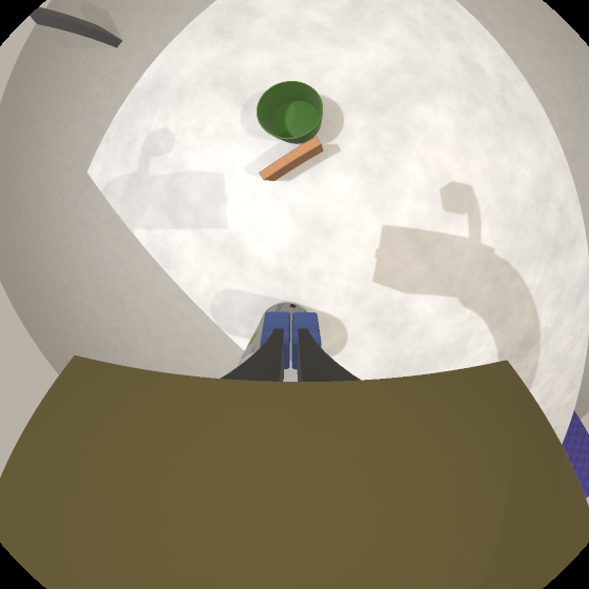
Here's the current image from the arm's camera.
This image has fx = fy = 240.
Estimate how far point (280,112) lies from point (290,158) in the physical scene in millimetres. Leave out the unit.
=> 79
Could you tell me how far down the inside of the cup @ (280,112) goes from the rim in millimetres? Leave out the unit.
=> 46
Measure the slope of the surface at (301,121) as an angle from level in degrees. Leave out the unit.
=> 0
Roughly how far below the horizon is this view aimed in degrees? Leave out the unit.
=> 63
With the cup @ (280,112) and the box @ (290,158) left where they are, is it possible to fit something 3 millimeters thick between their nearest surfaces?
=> Yes
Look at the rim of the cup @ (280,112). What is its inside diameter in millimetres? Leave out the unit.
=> 60
